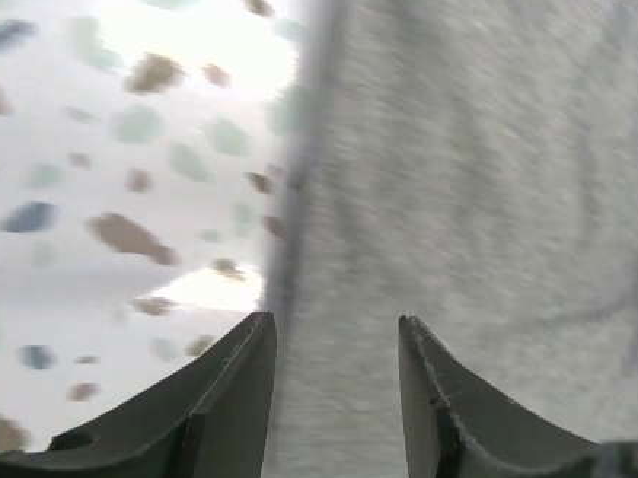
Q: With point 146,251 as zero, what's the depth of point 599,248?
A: 1.4 inches
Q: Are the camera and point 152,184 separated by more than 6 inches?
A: Yep
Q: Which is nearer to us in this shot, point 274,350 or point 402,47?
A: Point 274,350
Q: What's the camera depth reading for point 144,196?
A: 8.2 inches
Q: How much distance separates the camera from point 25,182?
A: 7.6 inches
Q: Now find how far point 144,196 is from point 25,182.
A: 1.5 inches
